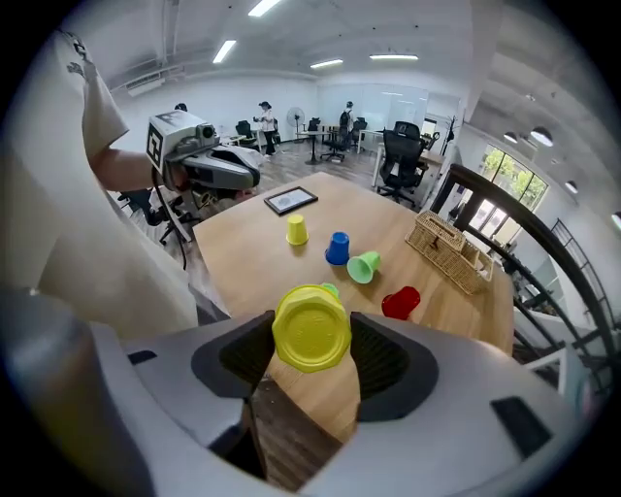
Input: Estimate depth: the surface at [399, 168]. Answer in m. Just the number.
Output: 1.57
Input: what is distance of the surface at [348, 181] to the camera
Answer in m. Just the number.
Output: 2.70
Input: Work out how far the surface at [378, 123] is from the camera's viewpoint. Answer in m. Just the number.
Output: 3.72
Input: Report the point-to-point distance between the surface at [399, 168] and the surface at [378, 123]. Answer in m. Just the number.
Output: 3.76
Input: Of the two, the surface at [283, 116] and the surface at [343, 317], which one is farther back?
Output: surface at [283, 116]
